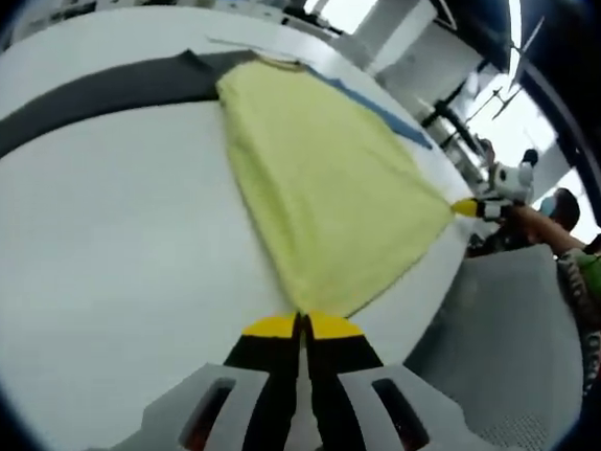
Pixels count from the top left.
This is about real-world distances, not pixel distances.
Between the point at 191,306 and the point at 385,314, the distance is 14.6 cm.
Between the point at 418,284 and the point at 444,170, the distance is 49.6 cm.
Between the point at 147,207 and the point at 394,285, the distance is 20.8 cm.
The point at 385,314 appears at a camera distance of 16.5 cm.
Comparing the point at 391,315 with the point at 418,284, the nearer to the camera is the point at 391,315.
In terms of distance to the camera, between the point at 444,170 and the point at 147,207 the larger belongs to the point at 444,170.
